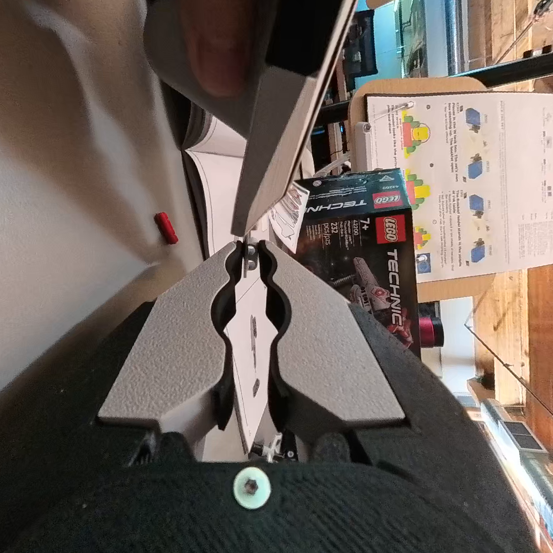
Is it the case that pixel <141, 225> lies farther from the camera than pixel <176, 40>?
Yes.
Quick one: depth of pixel <236, 326>? Answer in centimetres.
21.2 centimetres.
Need the closer of pixel <307, 423> and pixel <540, 481> to the camera.
Pixel <307, 423>.
At what distance from the camera does pixel <538, 48> appear? Answer in centimetres.
453.3 centimetres.
How far is pixel <226, 199> from where the picture was taken? Answer in centimetres.
20.3 centimetres.
Find the real distance, not the image one, between pixel <540, 481> and pixel <307, 423>. Answer in centimetres.
577.9 centimetres.
